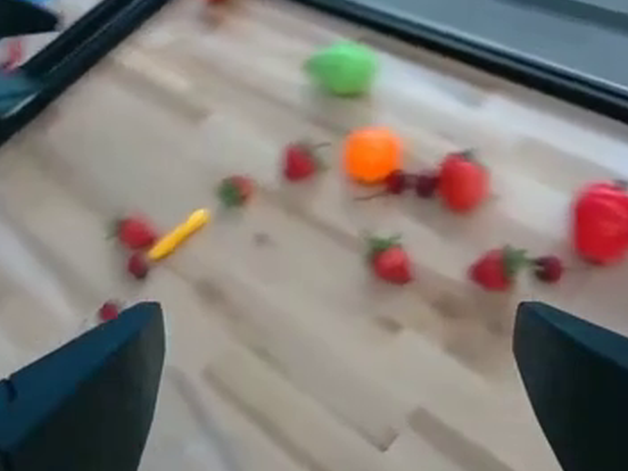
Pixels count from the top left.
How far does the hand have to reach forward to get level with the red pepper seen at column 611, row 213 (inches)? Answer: about 12 inches
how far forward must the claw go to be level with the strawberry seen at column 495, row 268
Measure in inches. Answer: about 12 inches
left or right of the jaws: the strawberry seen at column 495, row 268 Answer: right
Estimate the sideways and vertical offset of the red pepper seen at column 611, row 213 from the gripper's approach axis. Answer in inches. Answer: right by 9 inches; down by 3 inches
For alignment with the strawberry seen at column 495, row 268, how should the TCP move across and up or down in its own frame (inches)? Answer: right by 5 inches; down by 5 inches
